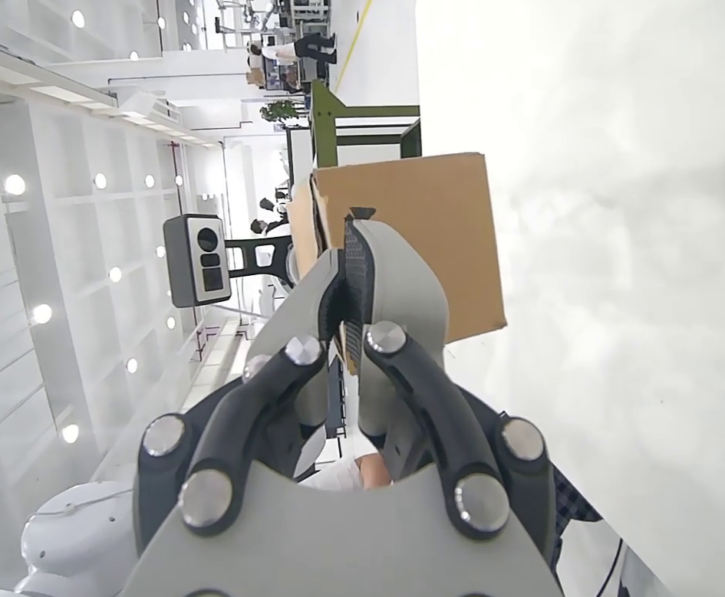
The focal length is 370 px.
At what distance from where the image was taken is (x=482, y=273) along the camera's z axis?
0.550ft

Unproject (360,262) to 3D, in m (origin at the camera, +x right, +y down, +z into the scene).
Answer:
(-0.001, -0.010, 0.108)

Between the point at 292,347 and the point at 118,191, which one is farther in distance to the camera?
the point at 118,191

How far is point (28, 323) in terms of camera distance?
4.158m

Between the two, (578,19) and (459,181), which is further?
(578,19)

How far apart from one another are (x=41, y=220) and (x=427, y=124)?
5.434m

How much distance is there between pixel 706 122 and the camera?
0.180 meters

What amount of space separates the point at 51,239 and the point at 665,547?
5.732 meters

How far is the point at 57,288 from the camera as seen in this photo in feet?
14.120

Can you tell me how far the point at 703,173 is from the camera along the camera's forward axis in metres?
0.190

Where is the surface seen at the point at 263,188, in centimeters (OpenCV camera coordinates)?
(-178.5, -195.1, 634.1)

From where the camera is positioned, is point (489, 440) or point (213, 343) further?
point (213, 343)

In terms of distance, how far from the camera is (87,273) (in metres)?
4.826

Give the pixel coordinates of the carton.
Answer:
[430,241]

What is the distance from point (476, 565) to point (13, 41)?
5.949 metres

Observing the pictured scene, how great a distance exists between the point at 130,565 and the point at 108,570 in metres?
0.025

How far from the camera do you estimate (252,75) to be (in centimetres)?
491.2

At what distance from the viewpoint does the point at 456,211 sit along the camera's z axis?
0.160m
